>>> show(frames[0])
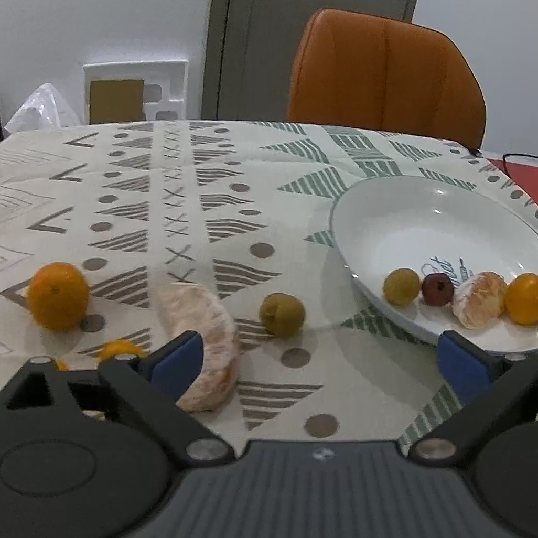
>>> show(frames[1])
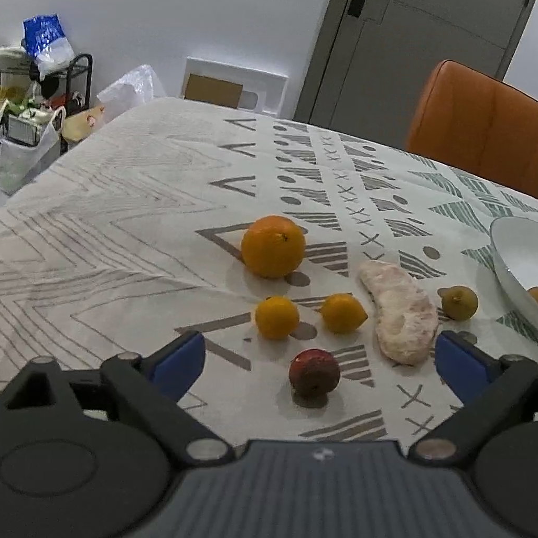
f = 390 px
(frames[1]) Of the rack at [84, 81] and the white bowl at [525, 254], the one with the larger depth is the rack.
